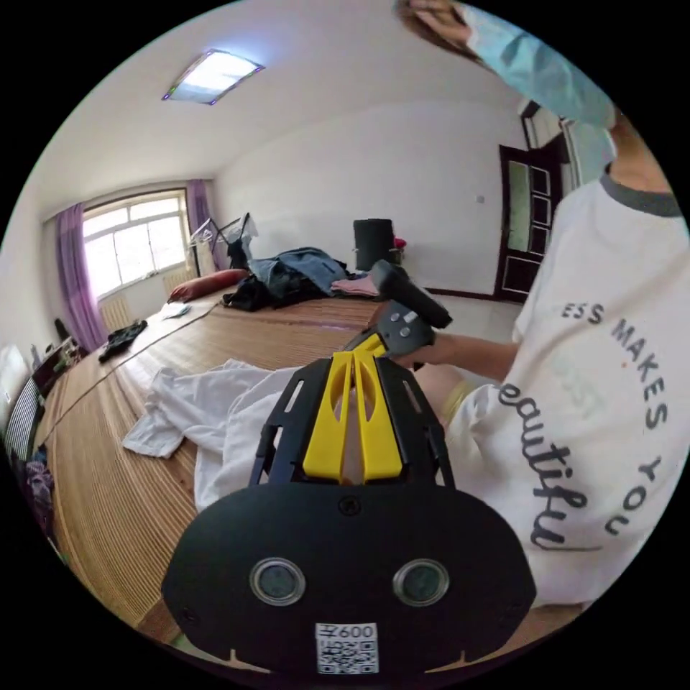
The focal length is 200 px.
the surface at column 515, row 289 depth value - 112 in
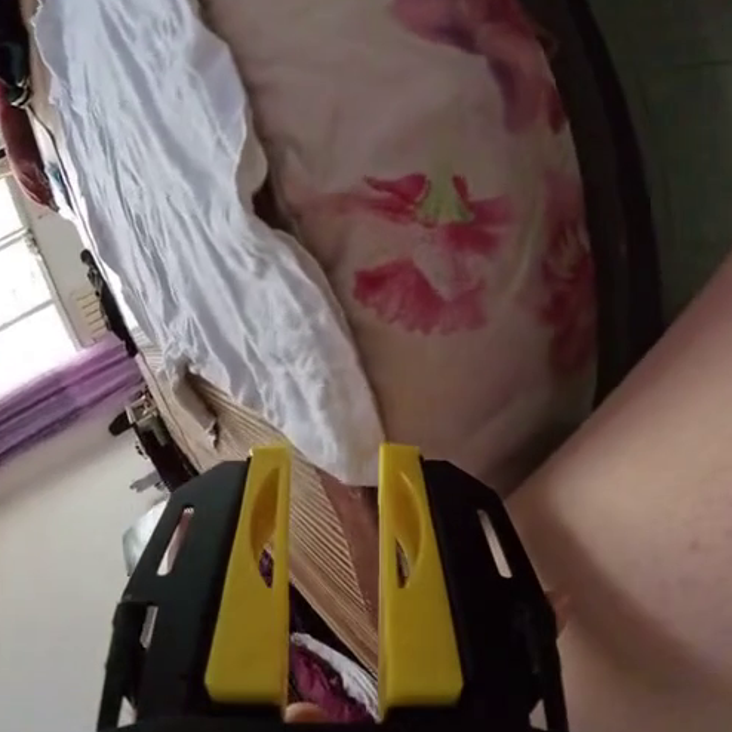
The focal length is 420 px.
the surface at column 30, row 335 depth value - 157 in
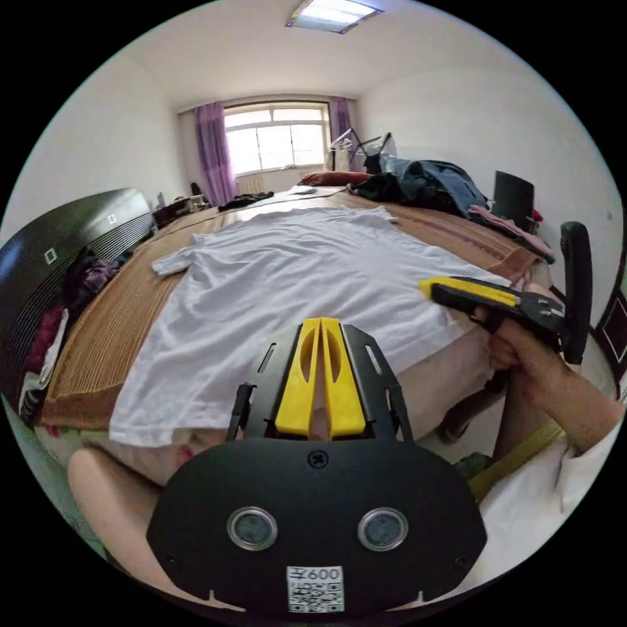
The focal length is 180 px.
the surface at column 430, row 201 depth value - 30 in
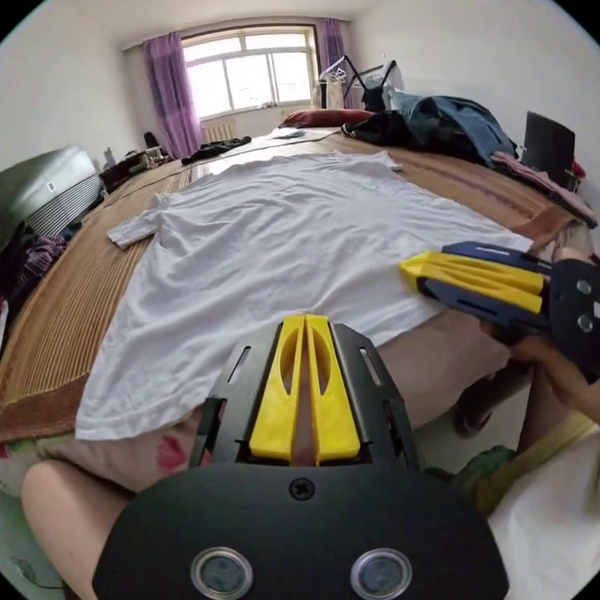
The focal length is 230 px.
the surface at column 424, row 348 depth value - 9 in
